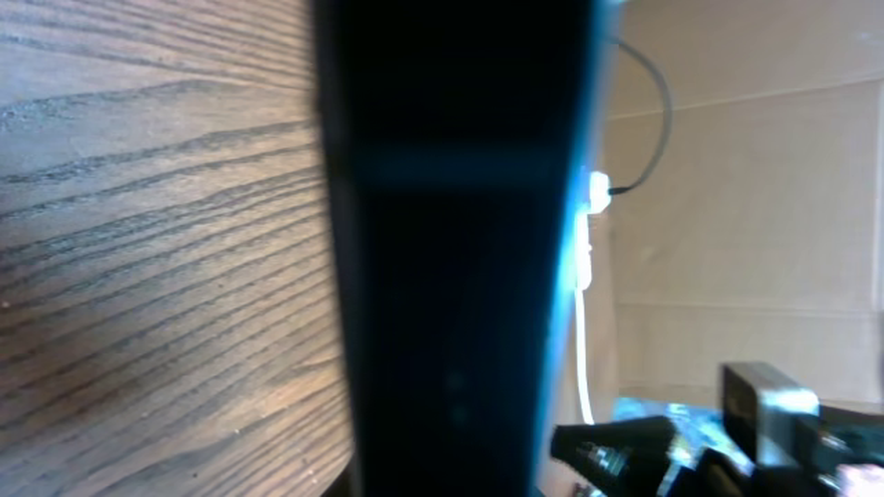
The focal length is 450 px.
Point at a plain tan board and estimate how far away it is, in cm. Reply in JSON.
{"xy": [747, 232], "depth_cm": 79.7}
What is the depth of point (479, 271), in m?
0.06
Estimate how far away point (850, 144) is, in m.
0.71
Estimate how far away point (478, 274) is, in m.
0.06
